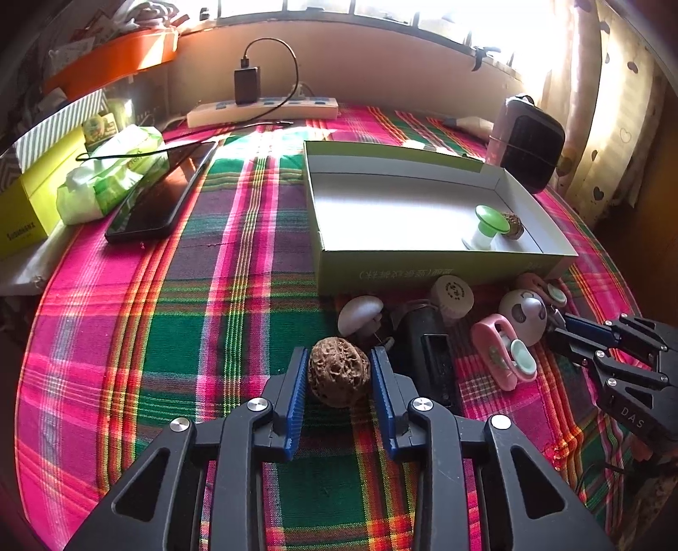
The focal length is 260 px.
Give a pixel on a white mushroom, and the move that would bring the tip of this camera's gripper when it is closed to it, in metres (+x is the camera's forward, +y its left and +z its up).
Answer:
[359,316], offset (-0.009, -0.010, 0.021)

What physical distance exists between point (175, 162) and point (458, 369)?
0.333 metres

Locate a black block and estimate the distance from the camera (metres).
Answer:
(427, 351), 0.113 metres

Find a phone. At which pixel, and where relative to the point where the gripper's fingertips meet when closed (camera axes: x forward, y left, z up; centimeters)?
(162, 199), offset (5.5, 15.8, 11.4)

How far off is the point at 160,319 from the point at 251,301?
0.196 ft

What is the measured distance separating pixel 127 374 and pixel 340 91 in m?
0.597

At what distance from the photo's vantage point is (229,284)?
150mm

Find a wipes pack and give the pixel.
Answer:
[109,178]

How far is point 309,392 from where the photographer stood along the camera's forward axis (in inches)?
4.66

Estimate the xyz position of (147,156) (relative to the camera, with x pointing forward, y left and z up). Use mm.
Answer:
(202, 210, 145)

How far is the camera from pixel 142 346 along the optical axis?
0.385 feet

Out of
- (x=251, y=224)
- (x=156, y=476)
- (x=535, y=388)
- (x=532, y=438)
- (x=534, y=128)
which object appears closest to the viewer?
(x=156, y=476)

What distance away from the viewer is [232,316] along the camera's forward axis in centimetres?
13.8

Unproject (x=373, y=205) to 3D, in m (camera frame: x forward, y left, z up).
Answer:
(0.211, -0.029, 0.070)

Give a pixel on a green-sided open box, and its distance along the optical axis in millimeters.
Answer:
(423, 271), 146 millimeters

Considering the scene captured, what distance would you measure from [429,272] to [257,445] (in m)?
0.127

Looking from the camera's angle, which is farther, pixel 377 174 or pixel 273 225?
pixel 377 174

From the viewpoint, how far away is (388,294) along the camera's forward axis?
15.6cm

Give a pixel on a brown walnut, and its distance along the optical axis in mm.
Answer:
(337, 376), 98 mm

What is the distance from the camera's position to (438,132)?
0.410 meters

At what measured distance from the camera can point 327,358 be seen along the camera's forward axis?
10.3cm

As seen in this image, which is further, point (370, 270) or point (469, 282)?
point (469, 282)

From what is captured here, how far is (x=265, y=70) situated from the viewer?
0.389 m
